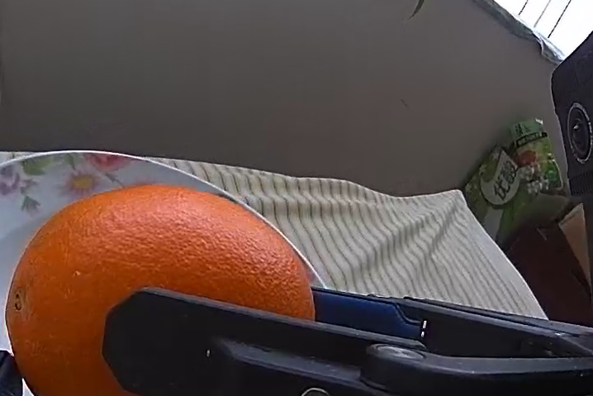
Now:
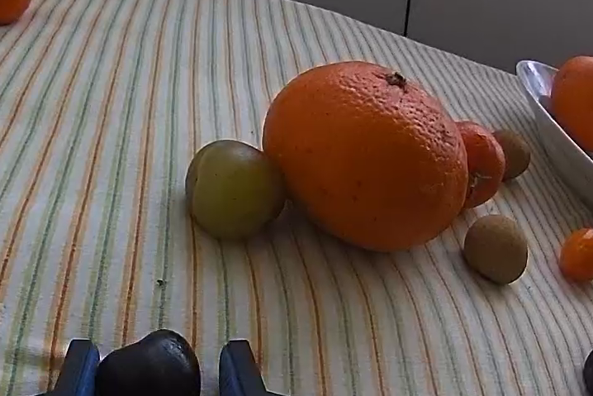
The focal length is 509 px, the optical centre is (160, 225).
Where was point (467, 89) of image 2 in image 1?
out of view
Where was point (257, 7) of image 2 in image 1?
out of view
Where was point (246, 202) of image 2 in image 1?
out of view
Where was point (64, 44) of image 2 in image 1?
out of view
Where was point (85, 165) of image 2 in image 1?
out of view
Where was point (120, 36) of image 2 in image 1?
out of view
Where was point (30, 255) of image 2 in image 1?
out of view
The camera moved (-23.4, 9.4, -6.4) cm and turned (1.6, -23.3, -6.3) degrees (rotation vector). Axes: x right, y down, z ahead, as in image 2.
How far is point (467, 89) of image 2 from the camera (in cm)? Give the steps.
Same point in image 1: out of view, so can't triangulate
Depth ≈ 28.7 cm
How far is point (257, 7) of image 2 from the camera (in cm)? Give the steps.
Same point in image 1: out of view, so can't triangulate
Depth ≈ 30.6 cm
